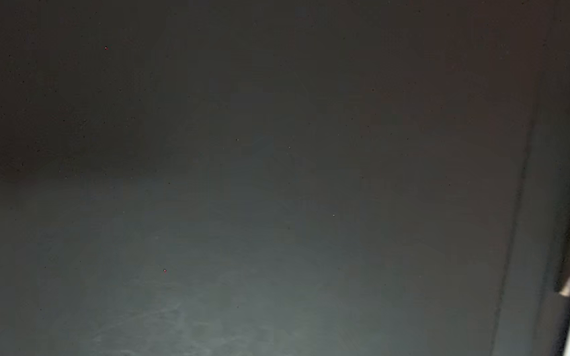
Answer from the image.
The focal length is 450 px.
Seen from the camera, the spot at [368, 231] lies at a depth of 20.0 cm.
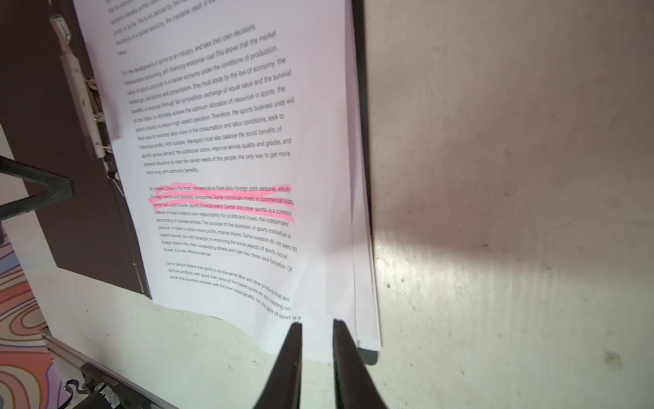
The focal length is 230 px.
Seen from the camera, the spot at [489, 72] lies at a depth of 8.9 cm.
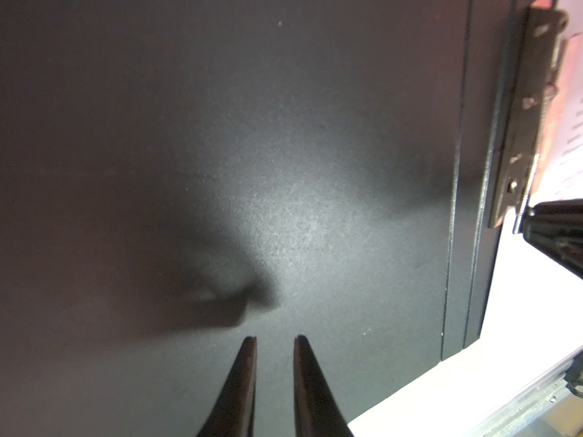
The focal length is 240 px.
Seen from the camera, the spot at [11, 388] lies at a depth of 7.1 cm.
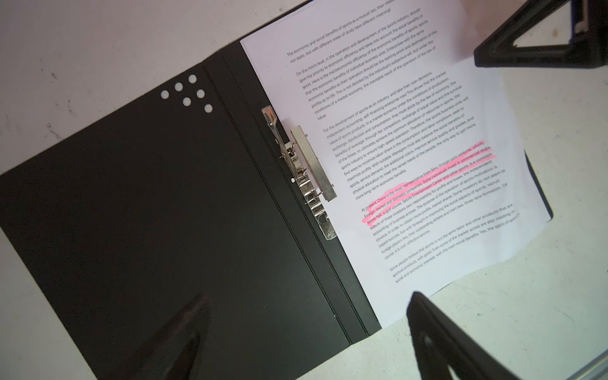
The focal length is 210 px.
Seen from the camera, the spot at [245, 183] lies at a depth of 21.1 cm.
